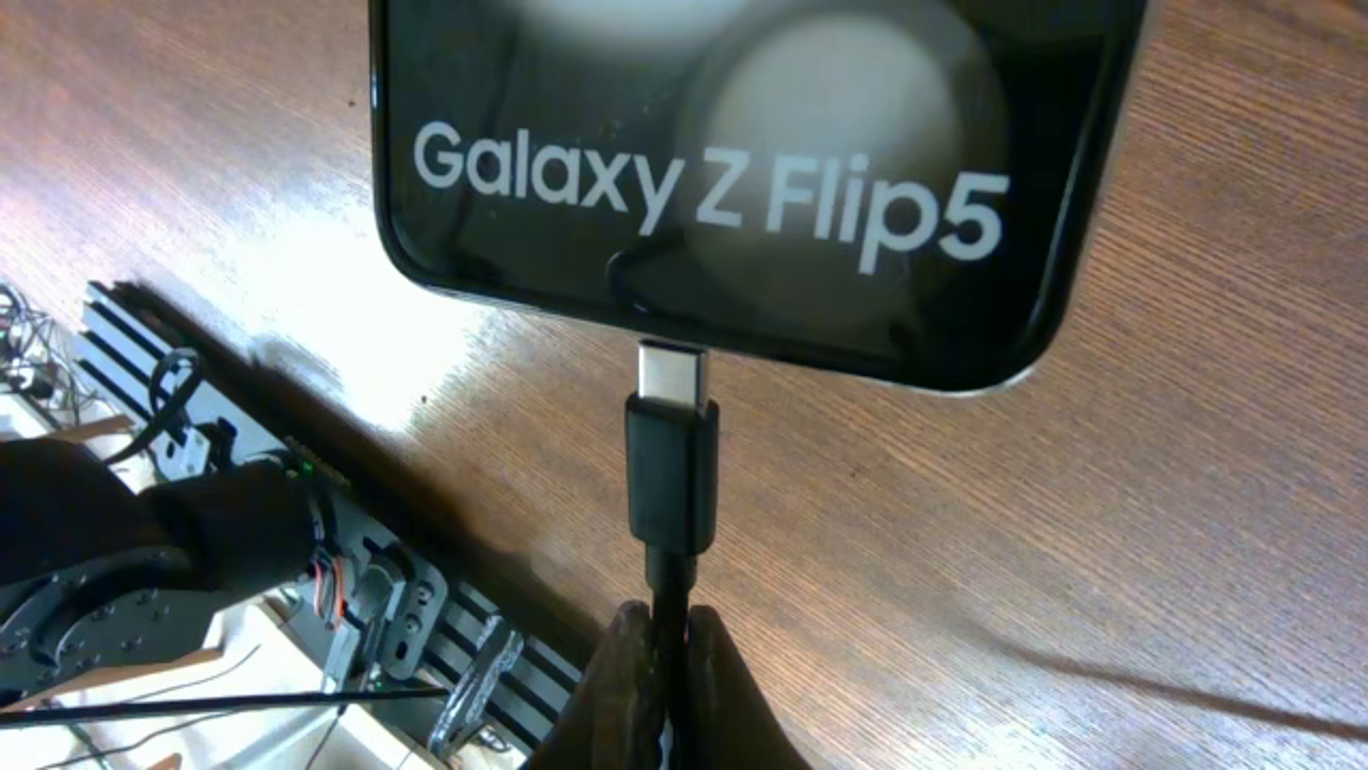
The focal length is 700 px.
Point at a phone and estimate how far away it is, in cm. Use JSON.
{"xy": [781, 180], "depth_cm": 6.0}
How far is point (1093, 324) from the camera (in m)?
0.233
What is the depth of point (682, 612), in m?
0.088
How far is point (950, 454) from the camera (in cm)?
25.6
